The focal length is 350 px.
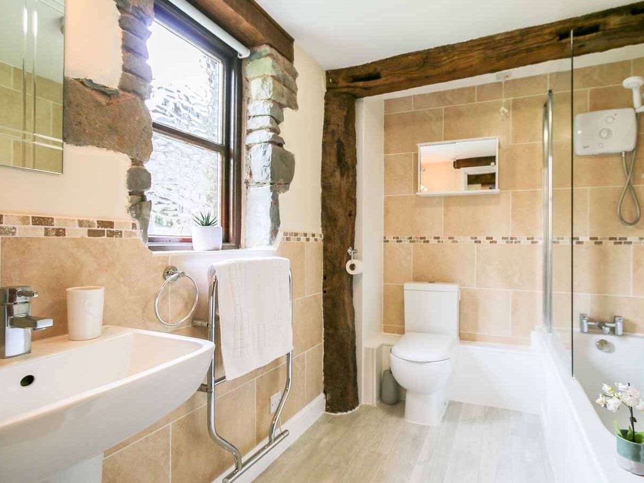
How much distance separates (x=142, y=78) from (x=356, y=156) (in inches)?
59.2

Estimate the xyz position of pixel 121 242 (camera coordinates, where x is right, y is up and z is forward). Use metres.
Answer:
(-0.67, 0.00, 1.25)

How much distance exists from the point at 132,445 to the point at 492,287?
235 centimetres

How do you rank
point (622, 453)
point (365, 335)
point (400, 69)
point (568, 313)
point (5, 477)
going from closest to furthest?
point (5, 477)
point (622, 453)
point (568, 313)
point (400, 69)
point (365, 335)

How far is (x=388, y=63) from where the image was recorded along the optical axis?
223 cm

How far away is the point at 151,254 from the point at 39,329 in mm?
455

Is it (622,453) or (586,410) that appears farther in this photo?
(586,410)

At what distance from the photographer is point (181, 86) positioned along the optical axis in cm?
172

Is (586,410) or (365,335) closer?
(586,410)

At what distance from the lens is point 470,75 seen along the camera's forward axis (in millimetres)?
2111

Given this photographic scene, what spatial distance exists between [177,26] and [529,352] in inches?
110

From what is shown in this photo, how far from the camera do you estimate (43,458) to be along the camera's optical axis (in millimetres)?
664

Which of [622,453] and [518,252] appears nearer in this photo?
[622,453]

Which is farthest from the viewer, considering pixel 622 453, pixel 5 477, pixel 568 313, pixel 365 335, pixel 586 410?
pixel 365 335

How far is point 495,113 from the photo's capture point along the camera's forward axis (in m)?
2.54

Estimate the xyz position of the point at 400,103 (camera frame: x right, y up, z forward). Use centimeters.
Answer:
(66, 115, 287)

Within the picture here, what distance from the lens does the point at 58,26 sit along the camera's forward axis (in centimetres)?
110

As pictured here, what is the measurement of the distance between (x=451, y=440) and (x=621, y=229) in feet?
4.92

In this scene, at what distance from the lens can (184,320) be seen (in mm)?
1462

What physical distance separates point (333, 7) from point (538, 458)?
102 inches

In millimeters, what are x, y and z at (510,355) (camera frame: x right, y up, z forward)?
(1312, -793, 2331)

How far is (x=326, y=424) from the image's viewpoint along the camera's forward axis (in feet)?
7.41

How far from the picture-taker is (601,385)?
1454 millimetres
